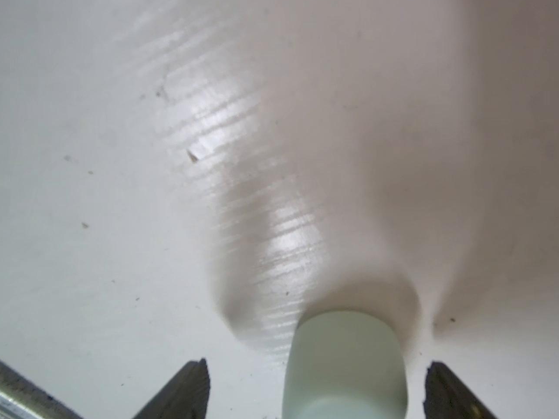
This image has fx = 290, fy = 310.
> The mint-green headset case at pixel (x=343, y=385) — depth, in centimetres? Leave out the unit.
8.4
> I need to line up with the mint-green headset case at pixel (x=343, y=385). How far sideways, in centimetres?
right: 0.8
